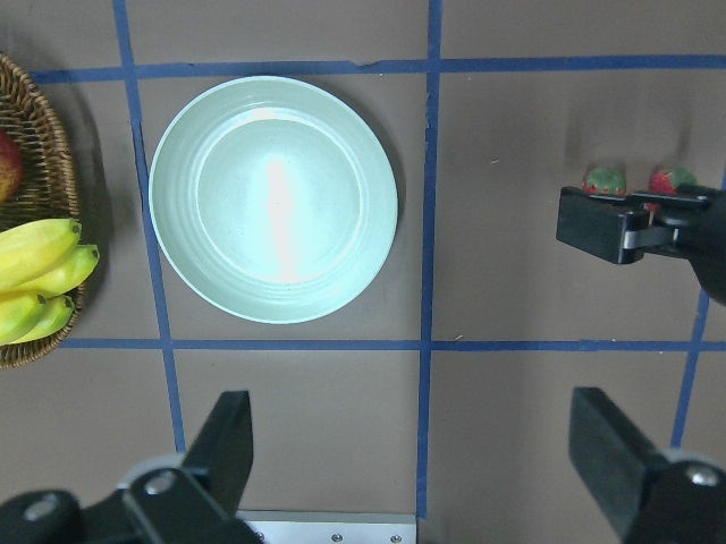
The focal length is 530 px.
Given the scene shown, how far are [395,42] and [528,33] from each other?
0.100 metres

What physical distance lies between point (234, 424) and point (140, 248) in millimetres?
381

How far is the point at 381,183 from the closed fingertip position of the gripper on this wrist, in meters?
0.283

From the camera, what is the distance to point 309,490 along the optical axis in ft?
1.761

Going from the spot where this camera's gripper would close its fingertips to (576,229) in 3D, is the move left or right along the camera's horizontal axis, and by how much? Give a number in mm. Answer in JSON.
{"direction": "right", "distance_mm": 107}

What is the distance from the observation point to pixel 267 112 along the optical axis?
0.412 m

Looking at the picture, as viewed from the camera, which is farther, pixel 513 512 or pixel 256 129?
pixel 513 512

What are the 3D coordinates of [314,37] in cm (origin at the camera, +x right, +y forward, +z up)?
(-4.4, 40.4, 17.8)

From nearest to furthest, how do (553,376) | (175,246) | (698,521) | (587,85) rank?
(698,521), (587,85), (175,246), (553,376)

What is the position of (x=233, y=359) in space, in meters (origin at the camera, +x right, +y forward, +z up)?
(-0.130, 0.494, -0.083)

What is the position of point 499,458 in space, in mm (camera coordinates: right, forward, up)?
(124, 516, -183)

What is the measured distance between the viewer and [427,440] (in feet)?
1.682

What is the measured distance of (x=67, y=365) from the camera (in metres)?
0.502

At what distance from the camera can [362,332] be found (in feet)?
1.574

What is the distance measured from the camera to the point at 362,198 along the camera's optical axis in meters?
0.431

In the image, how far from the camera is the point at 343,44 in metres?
0.405

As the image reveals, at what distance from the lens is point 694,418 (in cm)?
49.4

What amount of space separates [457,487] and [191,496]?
0.483 m

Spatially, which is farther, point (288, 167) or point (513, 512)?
point (513, 512)

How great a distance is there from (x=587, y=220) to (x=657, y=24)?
20.3 cm

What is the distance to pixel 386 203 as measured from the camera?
424 mm

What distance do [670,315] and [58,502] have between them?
1.599 feet

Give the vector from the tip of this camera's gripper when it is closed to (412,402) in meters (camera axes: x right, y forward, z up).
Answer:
(0.026, 0.341, -0.087)

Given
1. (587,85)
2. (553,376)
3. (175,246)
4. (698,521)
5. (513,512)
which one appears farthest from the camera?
(513,512)

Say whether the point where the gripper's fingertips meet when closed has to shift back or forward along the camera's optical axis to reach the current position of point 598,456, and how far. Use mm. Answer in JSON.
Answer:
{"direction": "back", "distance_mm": 33}

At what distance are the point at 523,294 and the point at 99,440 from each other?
1.431 ft

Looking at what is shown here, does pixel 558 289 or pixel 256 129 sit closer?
pixel 256 129
